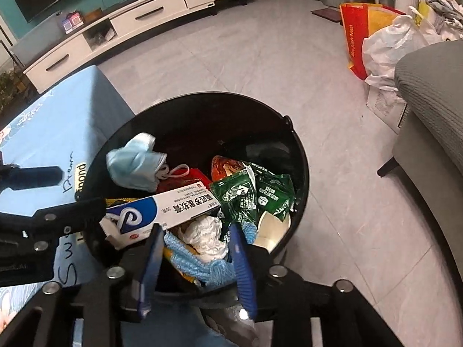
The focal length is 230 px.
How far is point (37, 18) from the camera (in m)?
1.229
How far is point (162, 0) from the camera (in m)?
1.374
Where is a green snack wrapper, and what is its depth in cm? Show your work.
Pixel: (235, 191)
Edges: (221, 208), (256, 192)
Size in the image = √((256 - 221)² + (208 - 192)²) = 38 px
Actual size ≈ 4.5 cm
Distance from the camera = focal length × actual size / size in the image = 230 × 4.5 / 38 = 27.2 cm
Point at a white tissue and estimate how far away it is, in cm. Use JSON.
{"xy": [202, 234], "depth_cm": 24.0}
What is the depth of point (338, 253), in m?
0.473
